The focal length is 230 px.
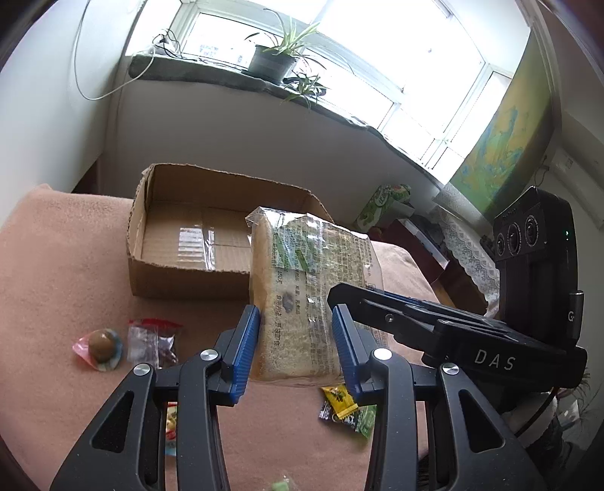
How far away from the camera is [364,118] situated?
1.516 metres

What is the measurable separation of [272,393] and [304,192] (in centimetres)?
29.8

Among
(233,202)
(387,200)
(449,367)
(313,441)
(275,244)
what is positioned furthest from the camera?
(387,200)

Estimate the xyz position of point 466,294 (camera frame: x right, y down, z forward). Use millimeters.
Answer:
(1190, 301, 1310)

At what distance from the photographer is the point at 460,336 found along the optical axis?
0.230ft

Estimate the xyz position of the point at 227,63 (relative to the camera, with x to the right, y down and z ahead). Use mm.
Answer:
(-413, -1098, 978)

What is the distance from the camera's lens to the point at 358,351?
3.18 inches

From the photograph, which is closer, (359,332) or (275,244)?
(359,332)

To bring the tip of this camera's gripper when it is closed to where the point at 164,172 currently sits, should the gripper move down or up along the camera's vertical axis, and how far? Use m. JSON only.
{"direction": "up", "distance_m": 0.139}

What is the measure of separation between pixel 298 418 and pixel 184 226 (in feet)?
0.858

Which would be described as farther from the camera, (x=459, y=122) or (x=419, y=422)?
(x=459, y=122)

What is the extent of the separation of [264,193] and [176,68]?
506 millimetres

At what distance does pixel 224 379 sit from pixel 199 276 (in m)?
0.130

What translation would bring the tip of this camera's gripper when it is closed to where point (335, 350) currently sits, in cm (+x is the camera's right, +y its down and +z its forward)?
(2.1, 2.0, -1.0)

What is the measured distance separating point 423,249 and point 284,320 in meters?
0.910

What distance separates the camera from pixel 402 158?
3.002ft

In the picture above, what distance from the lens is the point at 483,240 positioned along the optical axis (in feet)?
3.851

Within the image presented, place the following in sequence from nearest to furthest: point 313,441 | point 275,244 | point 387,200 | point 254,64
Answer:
1. point 275,244
2. point 313,441
3. point 254,64
4. point 387,200

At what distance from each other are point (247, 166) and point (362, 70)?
1210mm

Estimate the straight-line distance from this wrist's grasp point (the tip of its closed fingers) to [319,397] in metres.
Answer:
0.135

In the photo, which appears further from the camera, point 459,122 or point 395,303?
point 459,122

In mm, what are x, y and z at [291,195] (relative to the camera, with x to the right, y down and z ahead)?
(-11, -91, 369)

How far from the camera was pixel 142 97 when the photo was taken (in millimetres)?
441

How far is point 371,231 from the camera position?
1.018 meters

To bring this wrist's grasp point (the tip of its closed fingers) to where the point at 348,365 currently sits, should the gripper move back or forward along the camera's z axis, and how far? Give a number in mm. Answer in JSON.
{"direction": "back", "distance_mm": 51}

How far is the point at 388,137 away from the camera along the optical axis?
1684mm

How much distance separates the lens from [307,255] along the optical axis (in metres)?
0.149
